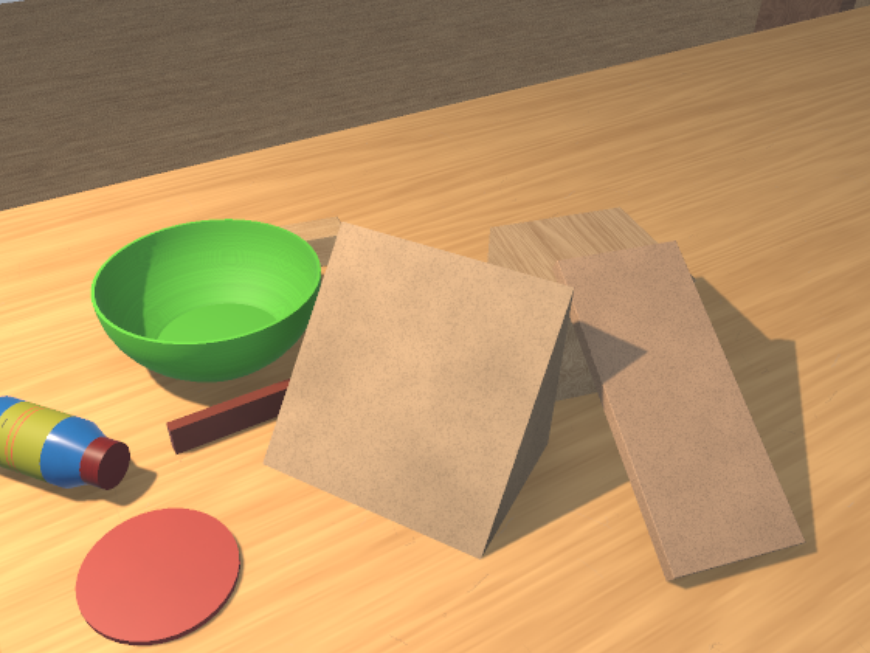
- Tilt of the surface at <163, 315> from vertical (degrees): 49
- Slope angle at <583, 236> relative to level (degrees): 0
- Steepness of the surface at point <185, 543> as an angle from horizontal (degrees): 0
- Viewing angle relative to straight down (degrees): 53
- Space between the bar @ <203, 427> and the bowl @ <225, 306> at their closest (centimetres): 1.6
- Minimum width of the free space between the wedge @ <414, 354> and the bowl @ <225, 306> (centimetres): 2.1
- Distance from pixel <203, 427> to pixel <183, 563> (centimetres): 10.0
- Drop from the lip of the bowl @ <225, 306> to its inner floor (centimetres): 5.8
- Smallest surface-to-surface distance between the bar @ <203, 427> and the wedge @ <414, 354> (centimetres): 0.9
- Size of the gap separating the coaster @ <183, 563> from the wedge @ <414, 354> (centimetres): 5.2
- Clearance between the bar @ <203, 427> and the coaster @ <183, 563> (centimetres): 4.9
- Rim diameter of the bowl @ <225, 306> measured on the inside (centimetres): 15.5
